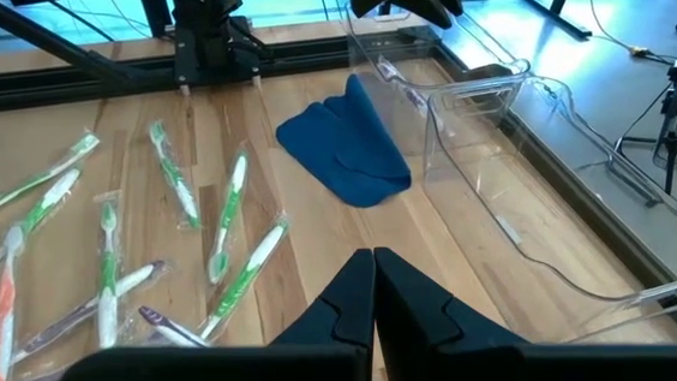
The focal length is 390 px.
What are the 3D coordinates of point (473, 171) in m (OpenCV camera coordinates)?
(0.166, -0.023, 0.476)

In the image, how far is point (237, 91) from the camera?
588 millimetres

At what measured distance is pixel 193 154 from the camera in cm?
48.6

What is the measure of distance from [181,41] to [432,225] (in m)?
0.48

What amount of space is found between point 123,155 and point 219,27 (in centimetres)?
22.4

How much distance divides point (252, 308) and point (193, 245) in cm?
9.6

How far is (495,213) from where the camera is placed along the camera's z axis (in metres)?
0.43

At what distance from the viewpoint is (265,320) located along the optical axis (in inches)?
13.19

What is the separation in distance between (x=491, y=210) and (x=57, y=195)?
477 mm

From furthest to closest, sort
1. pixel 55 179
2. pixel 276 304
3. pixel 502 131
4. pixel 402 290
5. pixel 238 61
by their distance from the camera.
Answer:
pixel 238 61, pixel 502 131, pixel 55 179, pixel 276 304, pixel 402 290

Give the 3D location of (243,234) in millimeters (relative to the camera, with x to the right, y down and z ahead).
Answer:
(-98, 46, 400)

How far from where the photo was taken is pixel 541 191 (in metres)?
0.46

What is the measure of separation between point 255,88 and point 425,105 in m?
0.28

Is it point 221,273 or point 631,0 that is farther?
point 631,0

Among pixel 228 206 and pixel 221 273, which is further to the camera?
pixel 228 206

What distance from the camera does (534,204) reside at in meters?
0.44

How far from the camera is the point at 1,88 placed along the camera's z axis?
22.06 inches

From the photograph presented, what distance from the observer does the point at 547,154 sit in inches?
18.78

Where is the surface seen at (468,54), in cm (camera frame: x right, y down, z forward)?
(21.4, -22.2, 63.7)

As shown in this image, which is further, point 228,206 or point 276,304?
point 228,206

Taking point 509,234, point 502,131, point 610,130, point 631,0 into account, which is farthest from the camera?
point 631,0

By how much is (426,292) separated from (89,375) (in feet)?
0.19

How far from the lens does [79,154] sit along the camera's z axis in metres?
0.47
